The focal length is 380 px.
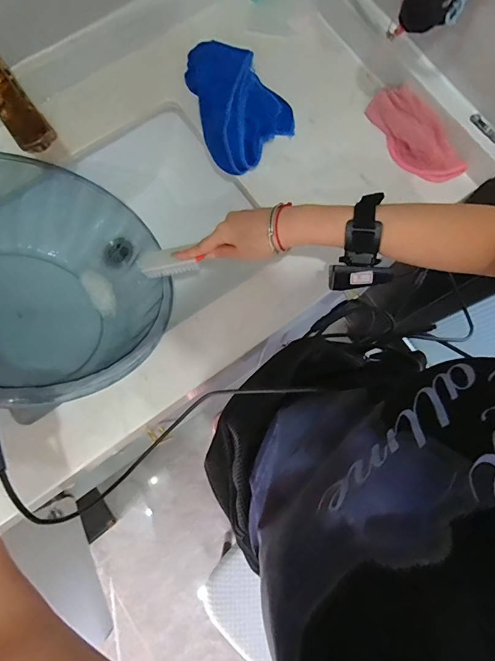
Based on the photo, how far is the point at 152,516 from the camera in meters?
1.274

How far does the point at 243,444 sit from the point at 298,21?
649mm

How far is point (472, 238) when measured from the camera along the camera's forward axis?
1.154 feet

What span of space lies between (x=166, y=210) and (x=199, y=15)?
299 mm

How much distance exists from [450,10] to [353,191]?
214 mm

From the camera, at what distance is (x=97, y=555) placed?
1.247 metres

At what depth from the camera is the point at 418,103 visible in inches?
21.35

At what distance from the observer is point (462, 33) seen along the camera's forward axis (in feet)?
1.577

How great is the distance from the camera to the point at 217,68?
54.1 cm

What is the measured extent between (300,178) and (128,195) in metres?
0.291

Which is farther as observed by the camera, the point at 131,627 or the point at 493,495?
the point at 131,627

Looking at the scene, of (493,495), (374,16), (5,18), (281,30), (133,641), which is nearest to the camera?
(493,495)

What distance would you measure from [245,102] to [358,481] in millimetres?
503

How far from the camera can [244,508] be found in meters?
0.400

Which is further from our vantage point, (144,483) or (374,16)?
(144,483)

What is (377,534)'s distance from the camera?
194mm

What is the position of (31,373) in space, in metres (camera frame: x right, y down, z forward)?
(-0.321, 0.063, 0.571)

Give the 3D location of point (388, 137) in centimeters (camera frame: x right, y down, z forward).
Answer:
(20.8, -28.4, 56.8)

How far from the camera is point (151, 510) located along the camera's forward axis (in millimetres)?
1280

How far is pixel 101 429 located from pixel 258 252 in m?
0.298

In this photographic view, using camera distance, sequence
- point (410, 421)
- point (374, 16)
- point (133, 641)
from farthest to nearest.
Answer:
point (133, 641)
point (374, 16)
point (410, 421)

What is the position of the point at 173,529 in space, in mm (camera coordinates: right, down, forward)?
(-246, 663, 1284)

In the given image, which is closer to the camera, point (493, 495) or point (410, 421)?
point (493, 495)
